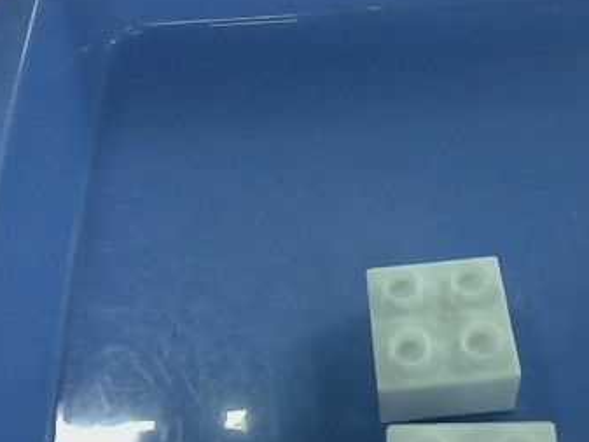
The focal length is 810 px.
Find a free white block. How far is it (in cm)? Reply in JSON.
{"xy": [446, 352], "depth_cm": 18.3}
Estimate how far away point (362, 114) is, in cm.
25.1
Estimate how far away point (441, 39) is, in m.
0.27
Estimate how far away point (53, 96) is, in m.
0.23
